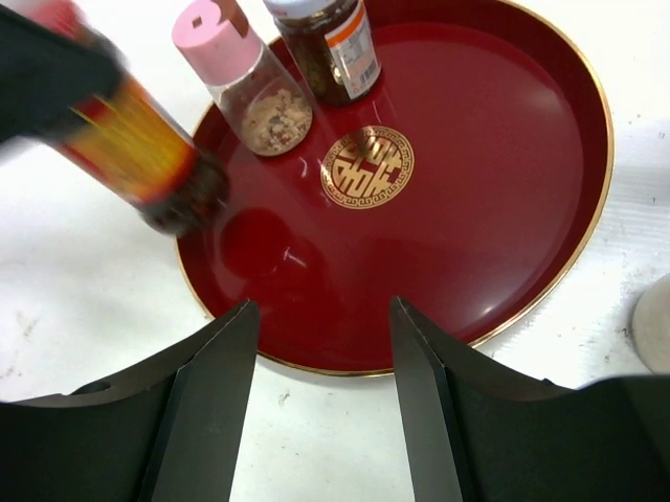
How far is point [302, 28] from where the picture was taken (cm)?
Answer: 26 cm
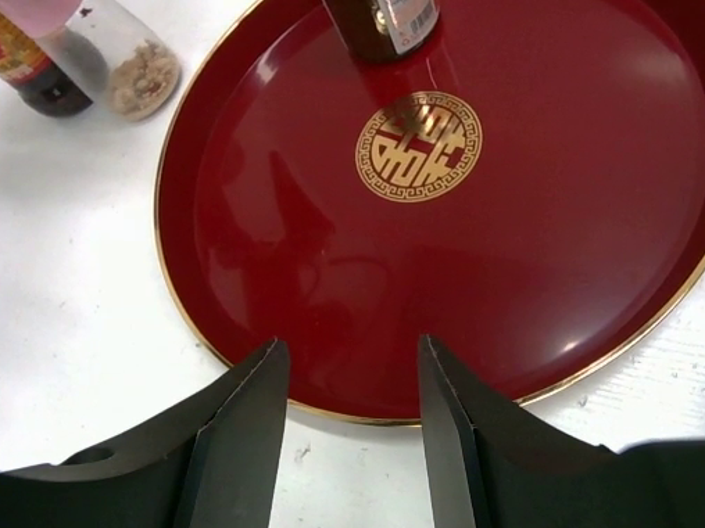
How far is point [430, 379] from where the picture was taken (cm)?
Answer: 11 cm
